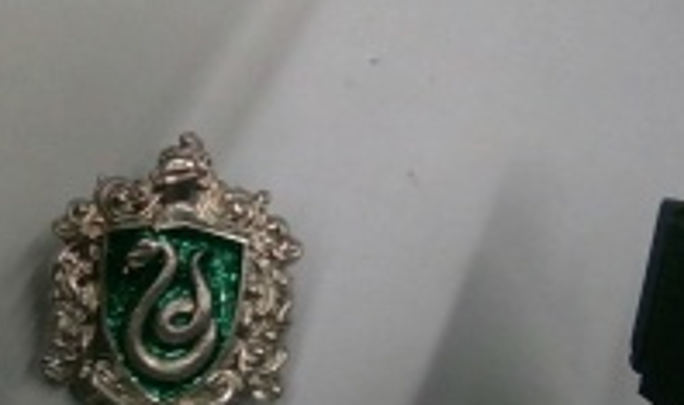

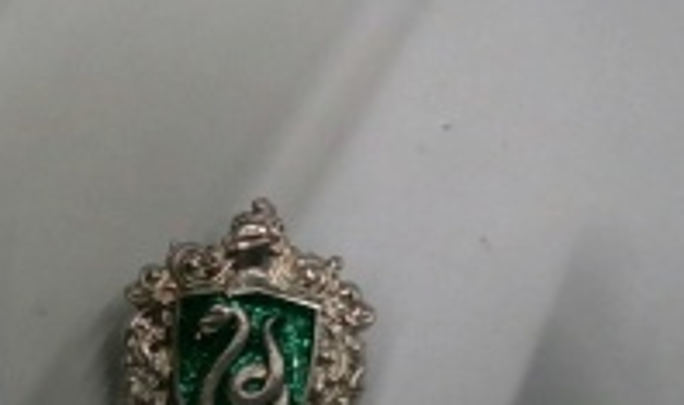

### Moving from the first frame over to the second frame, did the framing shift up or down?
up

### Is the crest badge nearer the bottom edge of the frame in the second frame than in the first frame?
yes

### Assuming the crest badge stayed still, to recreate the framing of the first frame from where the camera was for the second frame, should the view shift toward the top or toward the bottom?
toward the bottom

